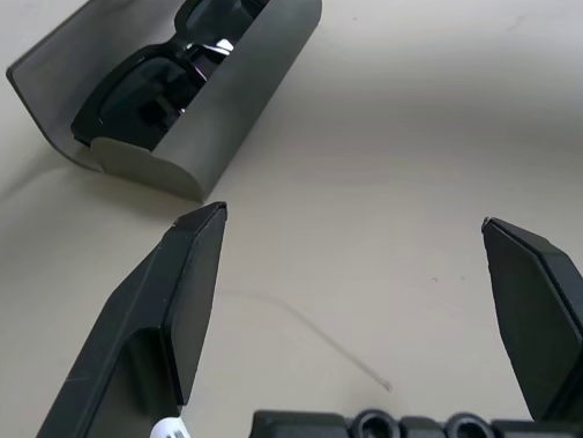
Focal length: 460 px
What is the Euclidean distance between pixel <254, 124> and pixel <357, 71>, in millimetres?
71 mm or so.
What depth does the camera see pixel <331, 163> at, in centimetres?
Estimated at 22.7 cm.
